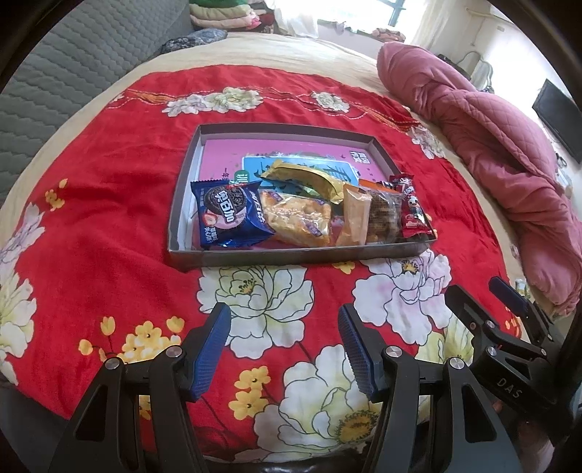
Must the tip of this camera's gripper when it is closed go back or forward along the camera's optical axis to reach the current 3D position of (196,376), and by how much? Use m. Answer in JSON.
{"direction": "back", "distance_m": 0.064}

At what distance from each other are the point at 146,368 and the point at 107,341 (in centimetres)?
13.5

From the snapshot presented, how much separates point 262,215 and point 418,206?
185mm

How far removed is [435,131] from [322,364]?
2.607ft

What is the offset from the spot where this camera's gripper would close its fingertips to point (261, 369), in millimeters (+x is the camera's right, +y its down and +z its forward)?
(-20, 65, 35)

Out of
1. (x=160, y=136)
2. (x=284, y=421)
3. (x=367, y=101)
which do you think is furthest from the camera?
(x=367, y=101)

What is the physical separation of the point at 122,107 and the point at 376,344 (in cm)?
58.7

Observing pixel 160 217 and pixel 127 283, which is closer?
pixel 127 283

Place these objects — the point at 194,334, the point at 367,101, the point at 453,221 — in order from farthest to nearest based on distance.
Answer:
the point at 367,101
the point at 453,221
the point at 194,334

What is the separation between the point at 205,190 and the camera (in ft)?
0.646

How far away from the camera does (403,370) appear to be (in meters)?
0.063

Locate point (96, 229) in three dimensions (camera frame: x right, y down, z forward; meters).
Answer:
(-0.223, -0.023, 0.194)

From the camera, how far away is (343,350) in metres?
0.184

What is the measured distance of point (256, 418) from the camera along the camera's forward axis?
0.138 meters

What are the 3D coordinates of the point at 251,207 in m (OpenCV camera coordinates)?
(-0.030, -0.036, 0.190)

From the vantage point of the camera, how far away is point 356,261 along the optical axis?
23.6 cm

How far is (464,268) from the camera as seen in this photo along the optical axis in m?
0.248

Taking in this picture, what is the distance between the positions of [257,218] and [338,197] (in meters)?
0.092

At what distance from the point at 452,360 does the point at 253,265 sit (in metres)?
0.177

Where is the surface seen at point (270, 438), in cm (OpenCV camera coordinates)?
(-1.3, 15.1, 13.2)

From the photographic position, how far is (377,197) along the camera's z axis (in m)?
0.232

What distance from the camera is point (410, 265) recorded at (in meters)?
0.248

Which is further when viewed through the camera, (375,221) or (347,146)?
(347,146)

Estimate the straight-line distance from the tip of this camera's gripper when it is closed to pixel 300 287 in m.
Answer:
0.080

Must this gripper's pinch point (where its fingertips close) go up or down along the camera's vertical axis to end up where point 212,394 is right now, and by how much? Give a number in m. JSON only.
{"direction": "down", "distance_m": 0.079}

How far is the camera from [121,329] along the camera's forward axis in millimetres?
149
